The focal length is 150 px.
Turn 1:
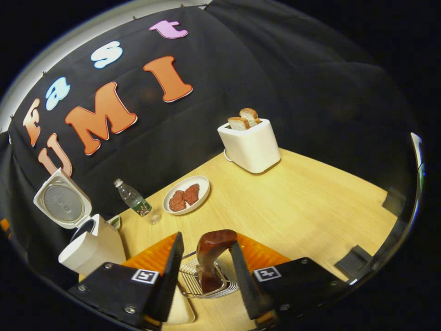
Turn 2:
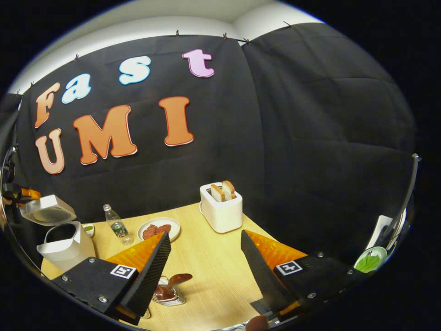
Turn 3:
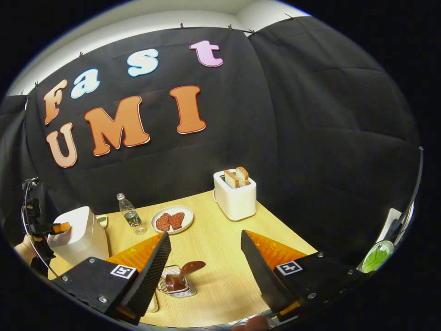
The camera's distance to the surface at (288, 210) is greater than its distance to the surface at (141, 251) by 33.2in.
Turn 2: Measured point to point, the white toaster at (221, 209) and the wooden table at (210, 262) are 8.7in apart.
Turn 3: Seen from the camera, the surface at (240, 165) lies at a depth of 38.0in.
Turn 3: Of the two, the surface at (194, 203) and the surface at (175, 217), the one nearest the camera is the surface at (175, 217).
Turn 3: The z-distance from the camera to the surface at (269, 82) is 32.1in.
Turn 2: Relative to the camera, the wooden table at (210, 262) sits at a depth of 15.4in.
